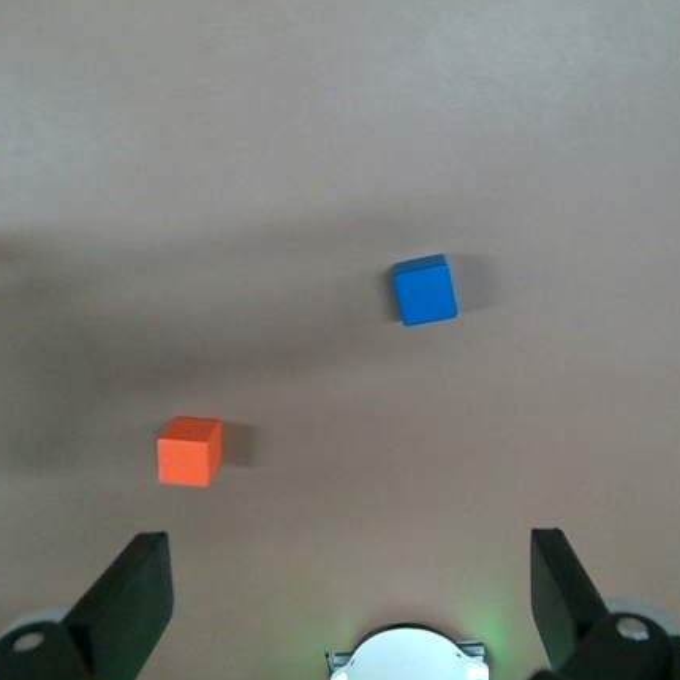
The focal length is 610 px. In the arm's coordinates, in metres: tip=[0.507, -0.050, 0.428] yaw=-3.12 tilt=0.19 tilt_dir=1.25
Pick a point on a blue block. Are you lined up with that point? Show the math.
Blue block: pixel (424, 287)
Spot straight below the gripper: (404, 248)
Offset right in the picture ~ 0.019 m
Offset up in the picture ~ -0.025 m
Picture right, in the arm's axes = (cos(yaw), sin(yaw)) = (cos(-3.12), sin(-3.12)) = (-1.000, -0.022)
Picture up, in the arm's axes = (-sin(yaw), cos(yaw)) = (0.022, -1.000)
Move = offset right * picture right + offset up * picture up = 0.019 * (-1.000, -0.022) + (-0.025) * (0.022, -1.000) = (-0.020, 0.025) m
Goal = tip + move = (0.507, -0.050) + (-0.020, 0.025) = (0.487, -0.025) m
Length of the move = sqrt((-0.020)**2 + 0.025**2) = 0.032 m
Lined up (within 0.02 m)? 0.032 >= 0.02, so no
